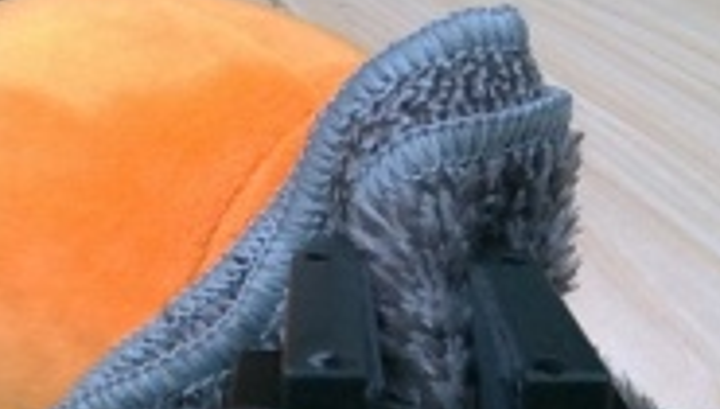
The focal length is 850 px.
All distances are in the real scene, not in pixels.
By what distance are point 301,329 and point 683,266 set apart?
192 millimetres

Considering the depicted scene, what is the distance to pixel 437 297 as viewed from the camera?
8.9 cm

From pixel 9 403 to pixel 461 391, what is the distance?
89 mm

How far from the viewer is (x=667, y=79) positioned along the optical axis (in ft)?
1.048

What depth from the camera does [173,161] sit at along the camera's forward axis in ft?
0.464

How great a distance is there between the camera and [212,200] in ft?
0.466

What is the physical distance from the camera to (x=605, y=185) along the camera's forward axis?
10.82 inches

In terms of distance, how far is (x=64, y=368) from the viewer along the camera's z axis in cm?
13.8

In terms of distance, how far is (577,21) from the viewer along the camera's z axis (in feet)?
1.182

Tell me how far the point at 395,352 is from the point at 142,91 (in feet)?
0.249

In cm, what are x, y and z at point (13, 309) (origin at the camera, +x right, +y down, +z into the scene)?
(-5.7, 1.7, 13.7)

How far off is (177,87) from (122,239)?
0.090 feet

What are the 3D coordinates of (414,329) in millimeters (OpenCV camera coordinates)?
(6, 13, 88)

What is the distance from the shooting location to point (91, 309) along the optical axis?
13.8 centimetres

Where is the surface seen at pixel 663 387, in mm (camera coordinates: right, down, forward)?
(75, 46, 212)

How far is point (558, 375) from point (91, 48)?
10.3 centimetres

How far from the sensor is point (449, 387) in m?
0.086
